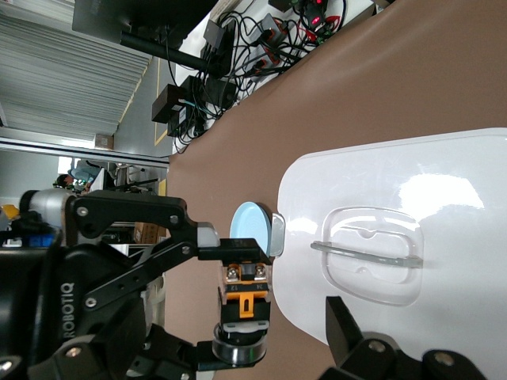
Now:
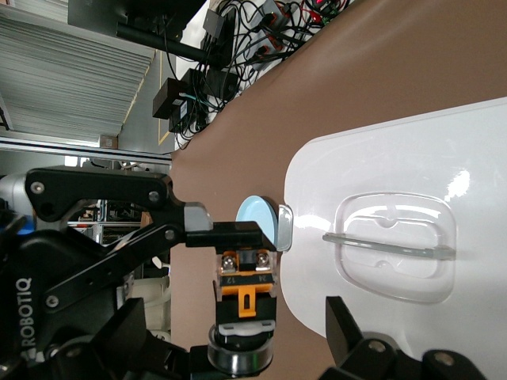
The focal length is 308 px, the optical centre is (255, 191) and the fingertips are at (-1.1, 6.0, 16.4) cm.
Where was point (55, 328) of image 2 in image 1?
[90, 324]
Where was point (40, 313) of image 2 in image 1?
[79, 311]
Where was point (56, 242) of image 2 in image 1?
[93, 254]
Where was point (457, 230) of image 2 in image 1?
[424, 243]
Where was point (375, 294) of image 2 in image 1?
[355, 296]
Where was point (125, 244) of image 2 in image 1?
[149, 257]
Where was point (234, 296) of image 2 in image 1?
[236, 300]
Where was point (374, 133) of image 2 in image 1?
[358, 153]
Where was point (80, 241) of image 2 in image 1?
[111, 253]
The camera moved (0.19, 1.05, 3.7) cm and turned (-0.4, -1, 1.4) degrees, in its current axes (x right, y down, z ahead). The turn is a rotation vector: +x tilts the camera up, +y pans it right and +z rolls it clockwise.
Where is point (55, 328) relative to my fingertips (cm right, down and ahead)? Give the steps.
Same point in image 1: (90, 324)
Lens distortion: small
With the camera's turn undone = (90, 324) rotated by (0.4, 1, -1.4) degrees = (101, 324)
Shift in x = 101 - 55 = 46 px
Pixels from centre = 101 - 255 = -154 px
Depth = (focal length × move right - pixels from centre × move ahead) / shift = (308 × 0.19 - (-154) × 3.7) / 46 = (58.52 - (-569.8)) / 46 = 628.32 / 46 = 13.7 cm
Right of the camera = (x - centre x) × depth / focal length = (55 - 255) × 13.7 / 308 = -8.9 cm
Down from the camera = (y - centre y) × depth / focal length = (328 - 191) × 13.7 / 308 = 6.1 cm
From the fingertips = (right, down, depth) - fingertips = (-8.9, 6.1, 13.7) - (-1.1, 6.0, 16.4) = (-7.8, 0.1, -2.7) cm
Is that point where the fingertips would close? no
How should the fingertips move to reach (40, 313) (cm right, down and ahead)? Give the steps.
Same point in image 1: (79, 311)
Lens distortion: small
With the camera's turn undone = (79, 311) rotated by (0.4, 1, -1.4) degrees = (89, 312)
Shift in x = 89 - 40 = 49 px
Pixels from centre = 89 - 255 = -166 px
Depth = (focal length × move right - pixels from centre × move ahead) / shift = (308 × 0.19 - (-166) × 3.7) / 49 = (58.52 - (-614.2)) / 49 = 672.72 / 49 = 13.7 cm
Right of the camera ≈ -9.7 cm
Down from the camera ≈ 5.5 cm
From the fingertips = (right, down, depth) - fingertips = (-9.7, 5.5, 13.7) - (-1.1, 6.0, 16.4) = (-8.6, -0.5, -2.7) cm
Is that point where the fingertips would close? no
